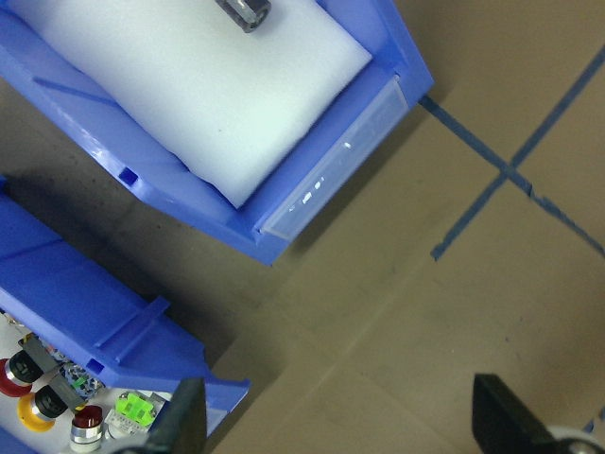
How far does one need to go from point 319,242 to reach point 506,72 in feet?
0.74

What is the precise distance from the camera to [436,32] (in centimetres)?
38.3

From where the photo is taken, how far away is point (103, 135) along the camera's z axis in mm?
276

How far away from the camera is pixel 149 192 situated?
0.27 m

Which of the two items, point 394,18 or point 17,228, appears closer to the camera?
point 394,18

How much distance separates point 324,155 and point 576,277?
27.4 centimetres

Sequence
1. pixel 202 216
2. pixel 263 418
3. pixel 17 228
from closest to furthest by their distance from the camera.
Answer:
pixel 202 216 → pixel 17 228 → pixel 263 418

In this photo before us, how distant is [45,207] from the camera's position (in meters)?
0.41

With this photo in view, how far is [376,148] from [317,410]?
262 mm

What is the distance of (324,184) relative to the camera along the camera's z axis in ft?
1.15

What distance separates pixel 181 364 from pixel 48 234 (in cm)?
17.0

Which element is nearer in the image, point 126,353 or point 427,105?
point 126,353

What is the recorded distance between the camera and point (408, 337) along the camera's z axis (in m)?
0.42

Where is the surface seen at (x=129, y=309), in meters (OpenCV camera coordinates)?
(-0.151, 0.072, 0.375)

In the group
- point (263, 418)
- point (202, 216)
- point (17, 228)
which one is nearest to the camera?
point (202, 216)

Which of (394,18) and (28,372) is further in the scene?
(28,372)

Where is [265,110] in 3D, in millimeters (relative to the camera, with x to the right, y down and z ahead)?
(-35, -98, 368)

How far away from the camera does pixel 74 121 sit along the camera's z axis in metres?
0.26

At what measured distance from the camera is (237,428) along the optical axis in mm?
437

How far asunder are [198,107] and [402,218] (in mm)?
206

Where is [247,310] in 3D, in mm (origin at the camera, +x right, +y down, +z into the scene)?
(-57, 81, 420)

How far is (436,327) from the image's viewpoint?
1.382 ft

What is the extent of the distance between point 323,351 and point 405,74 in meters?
0.26
